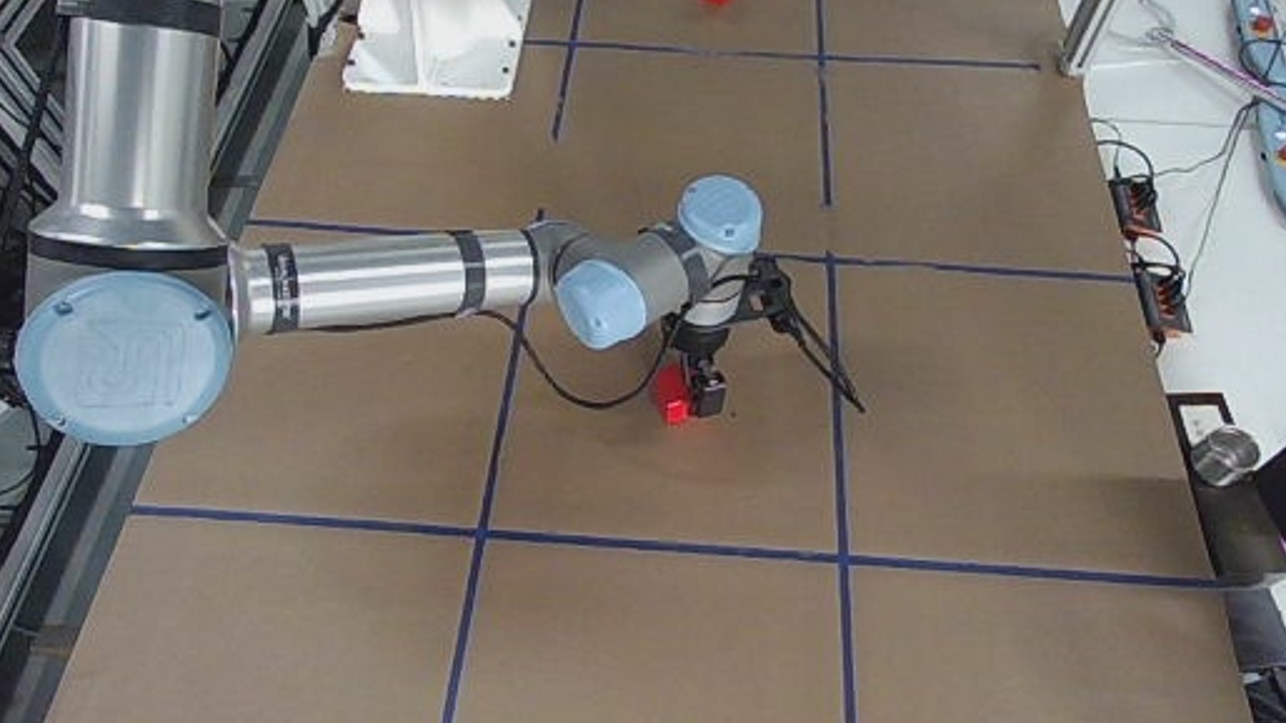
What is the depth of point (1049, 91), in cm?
141.6
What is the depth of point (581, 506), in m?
1.039
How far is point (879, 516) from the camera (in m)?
1.033
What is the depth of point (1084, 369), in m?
1.145
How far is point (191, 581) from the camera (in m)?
0.994
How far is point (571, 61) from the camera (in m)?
1.458
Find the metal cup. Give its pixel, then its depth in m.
(1222, 456), 1.085 m
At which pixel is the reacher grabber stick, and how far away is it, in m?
(1164, 33), 1.641 m
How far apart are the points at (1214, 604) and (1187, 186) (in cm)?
71.9
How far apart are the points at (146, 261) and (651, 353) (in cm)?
66.7
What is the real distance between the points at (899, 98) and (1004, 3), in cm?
30.8
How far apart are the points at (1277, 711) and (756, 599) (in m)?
0.577
